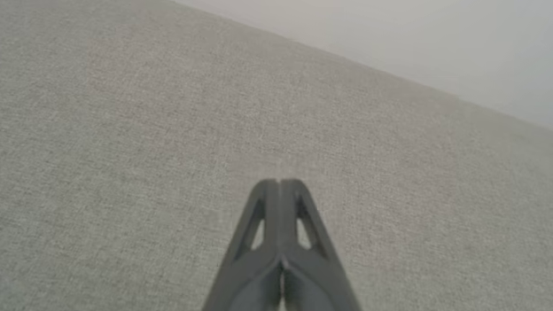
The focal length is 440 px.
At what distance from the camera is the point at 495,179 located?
35.0cm

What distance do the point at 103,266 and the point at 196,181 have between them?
0.234 ft

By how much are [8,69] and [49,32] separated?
6.5 centimetres

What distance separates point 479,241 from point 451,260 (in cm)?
3.5

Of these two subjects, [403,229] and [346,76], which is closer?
[403,229]

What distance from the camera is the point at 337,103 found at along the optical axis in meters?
0.375

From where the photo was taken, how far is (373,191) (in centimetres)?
29.5

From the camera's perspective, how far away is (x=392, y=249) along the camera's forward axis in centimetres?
26.4

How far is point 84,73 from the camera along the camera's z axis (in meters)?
0.314

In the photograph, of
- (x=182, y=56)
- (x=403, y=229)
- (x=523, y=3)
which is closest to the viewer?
(x=403, y=229)

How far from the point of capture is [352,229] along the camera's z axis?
0.265 meters

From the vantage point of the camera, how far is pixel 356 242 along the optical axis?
0.260m

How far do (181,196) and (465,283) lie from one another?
0.175 meters

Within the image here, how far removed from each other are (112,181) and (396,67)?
0.539m

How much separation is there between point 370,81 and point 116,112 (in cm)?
25.7

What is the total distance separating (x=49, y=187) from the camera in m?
0.232

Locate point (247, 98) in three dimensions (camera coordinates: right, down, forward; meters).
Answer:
(-0.022, -0.045, 0.340)

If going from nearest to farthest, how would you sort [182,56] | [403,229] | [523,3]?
1. [403,229]
2. [182,56]
3. [523,3]

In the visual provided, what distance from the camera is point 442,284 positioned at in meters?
0.256

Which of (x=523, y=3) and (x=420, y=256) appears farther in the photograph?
(x=523, y=3)

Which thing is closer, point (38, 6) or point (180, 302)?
point (180, 302)

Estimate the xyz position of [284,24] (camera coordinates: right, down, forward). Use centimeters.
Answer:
(1.3, -19.9, 64.6)

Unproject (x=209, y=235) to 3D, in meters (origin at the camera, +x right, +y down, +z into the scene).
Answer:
(-0.035, 0.042, 0.238)
